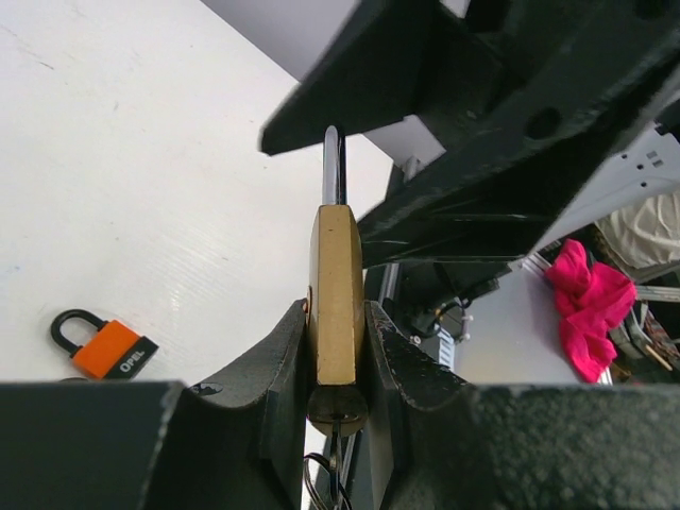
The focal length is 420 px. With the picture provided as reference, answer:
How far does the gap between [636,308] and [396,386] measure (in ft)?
9.560

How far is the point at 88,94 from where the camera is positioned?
42.2 cm

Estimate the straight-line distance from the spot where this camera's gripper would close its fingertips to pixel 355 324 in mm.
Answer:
48

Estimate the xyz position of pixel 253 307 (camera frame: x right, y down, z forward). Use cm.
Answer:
(-9.1, 4.7, 42.4)

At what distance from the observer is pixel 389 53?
0.554 feet

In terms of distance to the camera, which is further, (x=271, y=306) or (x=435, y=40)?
(x=271, y=306)

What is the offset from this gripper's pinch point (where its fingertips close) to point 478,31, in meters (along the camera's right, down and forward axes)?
(0.054, -0.106, 0.011)

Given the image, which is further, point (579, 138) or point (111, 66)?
point (111, 66)

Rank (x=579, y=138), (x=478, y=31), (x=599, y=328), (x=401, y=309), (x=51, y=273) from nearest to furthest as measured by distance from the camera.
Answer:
(x=579, y=138) < (x=478, y=31) < (x=51, y=273) < (x=401, y=309) < (x=599, y=328)

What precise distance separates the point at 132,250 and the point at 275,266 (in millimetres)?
149

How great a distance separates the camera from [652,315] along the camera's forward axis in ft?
8.743

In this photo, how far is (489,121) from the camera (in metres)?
0.122

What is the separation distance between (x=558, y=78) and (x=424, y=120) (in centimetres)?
9.5

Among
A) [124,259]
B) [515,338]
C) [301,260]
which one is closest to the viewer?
[124,259]

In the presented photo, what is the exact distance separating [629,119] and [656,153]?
1.224 ft

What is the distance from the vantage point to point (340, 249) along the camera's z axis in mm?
112

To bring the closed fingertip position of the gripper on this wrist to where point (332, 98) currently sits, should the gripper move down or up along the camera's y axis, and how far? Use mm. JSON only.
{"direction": "up", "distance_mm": 85}

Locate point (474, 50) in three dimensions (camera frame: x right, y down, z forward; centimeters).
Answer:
(5.1, -8.1, 15.9)

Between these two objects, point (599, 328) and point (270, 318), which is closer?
point (270, 318)

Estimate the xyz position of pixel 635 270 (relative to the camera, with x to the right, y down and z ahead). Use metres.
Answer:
(1.435, 0.043, 2.020)

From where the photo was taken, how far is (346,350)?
0.096 meters

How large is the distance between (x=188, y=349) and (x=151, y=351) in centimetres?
4.5

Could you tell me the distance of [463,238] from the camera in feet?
0.539

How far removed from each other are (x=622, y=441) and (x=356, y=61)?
0.537 ft

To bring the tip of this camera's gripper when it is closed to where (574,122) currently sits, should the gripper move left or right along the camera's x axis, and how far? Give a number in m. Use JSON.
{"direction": "right", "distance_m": 0.063}

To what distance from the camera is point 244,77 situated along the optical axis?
0.592 meters

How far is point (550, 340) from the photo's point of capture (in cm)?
77.8
